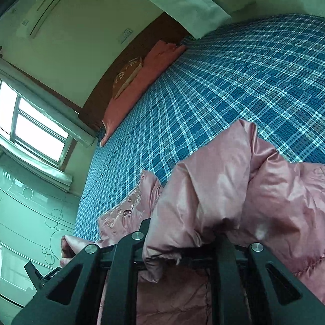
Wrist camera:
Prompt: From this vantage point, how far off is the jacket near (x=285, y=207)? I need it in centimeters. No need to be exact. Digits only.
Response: 7

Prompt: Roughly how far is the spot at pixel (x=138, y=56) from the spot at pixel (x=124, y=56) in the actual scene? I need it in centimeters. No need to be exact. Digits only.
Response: 13

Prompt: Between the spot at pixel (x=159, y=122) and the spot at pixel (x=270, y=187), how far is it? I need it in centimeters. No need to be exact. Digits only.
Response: 38

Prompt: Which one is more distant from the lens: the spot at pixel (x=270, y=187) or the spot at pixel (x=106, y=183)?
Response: spot at pixel (x=106, y=183)

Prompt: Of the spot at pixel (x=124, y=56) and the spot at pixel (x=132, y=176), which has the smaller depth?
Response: spot at pixel (x=132, y=176)

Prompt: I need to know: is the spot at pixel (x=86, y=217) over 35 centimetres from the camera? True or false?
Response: true

